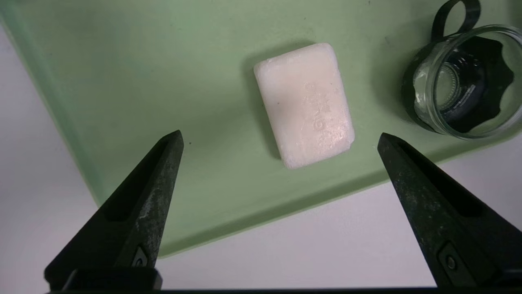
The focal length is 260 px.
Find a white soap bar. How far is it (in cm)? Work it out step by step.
Position in the image: (303, 104)
Edge pixels: (290, 51), (325, 159)
Apparent size = √((325 − 290)² + (159 − 51)²) = 114 px
True size ≈ 8.4 cm
Depth = focal length × true size / apparent size = 260 × 8.4 / 114 = 19.2 cm
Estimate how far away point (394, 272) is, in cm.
25.9
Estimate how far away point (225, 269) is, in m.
0.25
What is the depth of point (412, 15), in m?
0.21
